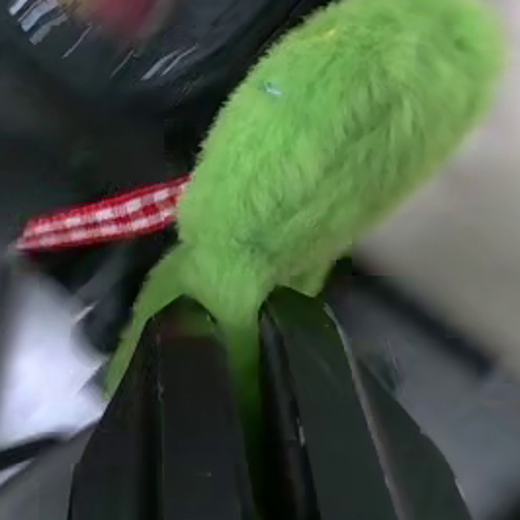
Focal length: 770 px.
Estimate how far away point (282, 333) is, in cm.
7.8
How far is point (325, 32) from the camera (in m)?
0.086
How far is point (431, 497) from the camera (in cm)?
6.5
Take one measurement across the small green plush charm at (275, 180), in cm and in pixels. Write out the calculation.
True span ≈ 2.1 cm
Endpoints: (211, 131), (353, 241)
Span in the image = √((353 − 211)² + (241 − 131)²) = 180 px
